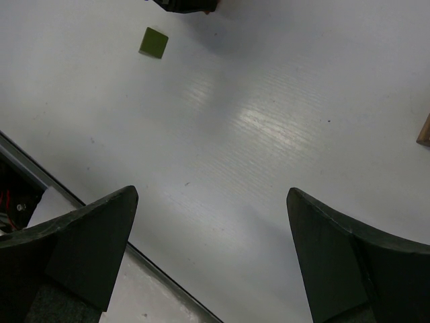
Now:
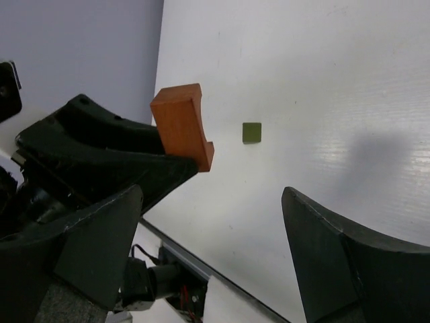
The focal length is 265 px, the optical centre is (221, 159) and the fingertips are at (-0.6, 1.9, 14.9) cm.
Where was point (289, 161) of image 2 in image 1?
[187, 93]
